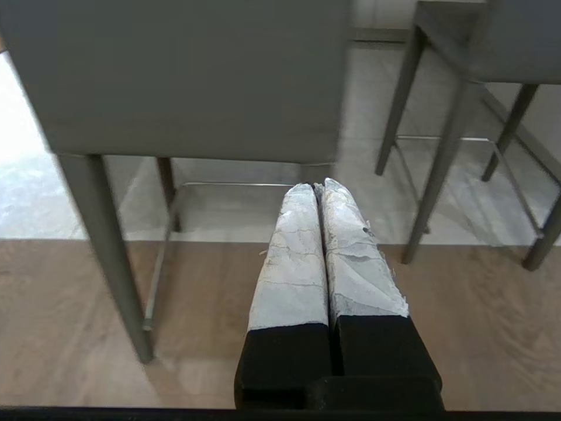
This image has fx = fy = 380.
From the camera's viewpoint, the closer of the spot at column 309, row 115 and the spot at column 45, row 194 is the spot at column 309, row 115.
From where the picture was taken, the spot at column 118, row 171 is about 1186 millimeters away.
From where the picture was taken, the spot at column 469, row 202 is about 1256 millimeters away.
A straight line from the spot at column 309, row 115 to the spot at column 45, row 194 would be 1121 millimeters long.
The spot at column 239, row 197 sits 1240 millimeters from the camera.
